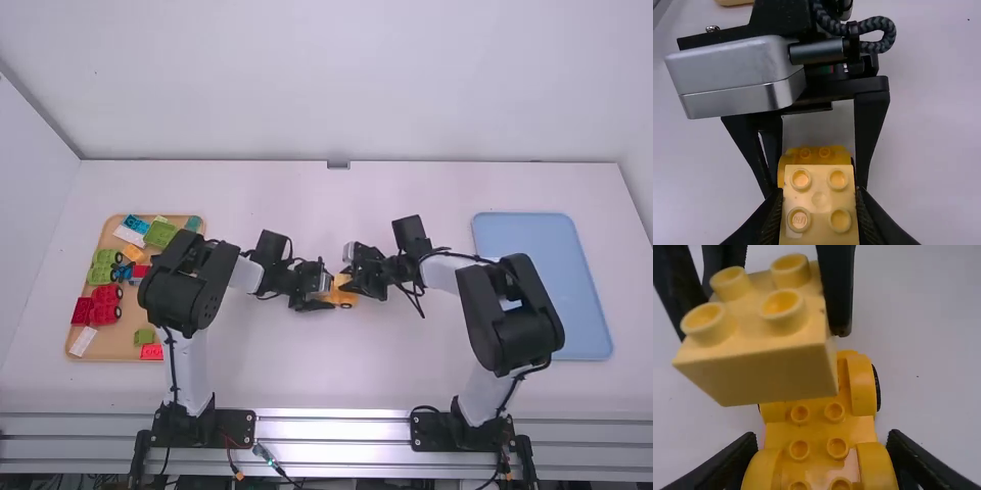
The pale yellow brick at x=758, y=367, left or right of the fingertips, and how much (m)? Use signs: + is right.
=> -0.014
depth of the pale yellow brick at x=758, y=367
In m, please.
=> 0.042
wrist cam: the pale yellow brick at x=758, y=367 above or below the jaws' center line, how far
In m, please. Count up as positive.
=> 0.055
